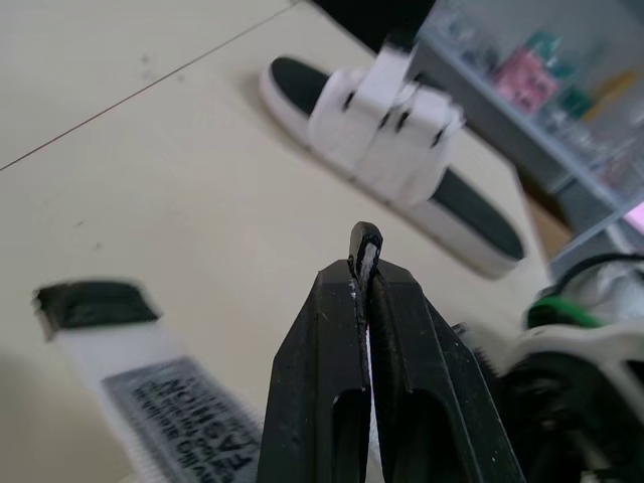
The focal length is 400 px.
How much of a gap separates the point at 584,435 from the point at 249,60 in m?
0.34

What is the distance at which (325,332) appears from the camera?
0.216 feet

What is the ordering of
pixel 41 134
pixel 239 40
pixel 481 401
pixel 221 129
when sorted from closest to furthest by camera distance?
pixel 481 401, pixel 41 134, pixel 221 129, pixel 239 40

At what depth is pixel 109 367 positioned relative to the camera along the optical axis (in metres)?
0.10

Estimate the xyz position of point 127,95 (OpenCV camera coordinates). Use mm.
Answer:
(-113, -83, 226)

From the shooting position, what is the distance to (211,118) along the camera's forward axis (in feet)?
0.85

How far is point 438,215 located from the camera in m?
0.32

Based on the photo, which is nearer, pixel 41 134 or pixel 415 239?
pixel 41 134

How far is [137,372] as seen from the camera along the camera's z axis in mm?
100

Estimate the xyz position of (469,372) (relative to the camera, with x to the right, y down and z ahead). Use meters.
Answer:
(0.024, 0.022, 0.065)

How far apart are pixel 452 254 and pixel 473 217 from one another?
35 mm

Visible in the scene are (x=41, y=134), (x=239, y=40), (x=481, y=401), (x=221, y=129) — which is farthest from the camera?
(x=239, y=40)

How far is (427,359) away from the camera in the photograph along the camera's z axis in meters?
0.06

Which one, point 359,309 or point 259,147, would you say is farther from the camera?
point 259,147

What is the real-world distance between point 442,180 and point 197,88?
207 millimetres

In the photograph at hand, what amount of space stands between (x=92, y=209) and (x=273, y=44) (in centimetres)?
28.5

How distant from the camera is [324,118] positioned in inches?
10.92

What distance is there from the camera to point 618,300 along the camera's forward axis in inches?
8.32

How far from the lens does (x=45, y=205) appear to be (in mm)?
158

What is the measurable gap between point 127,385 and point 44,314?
0.03 meters

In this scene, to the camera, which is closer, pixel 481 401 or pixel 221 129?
pixel 481 401

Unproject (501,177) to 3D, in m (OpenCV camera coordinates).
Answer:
(0.251, -0.088, 0.557)

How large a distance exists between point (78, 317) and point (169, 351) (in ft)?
0.08
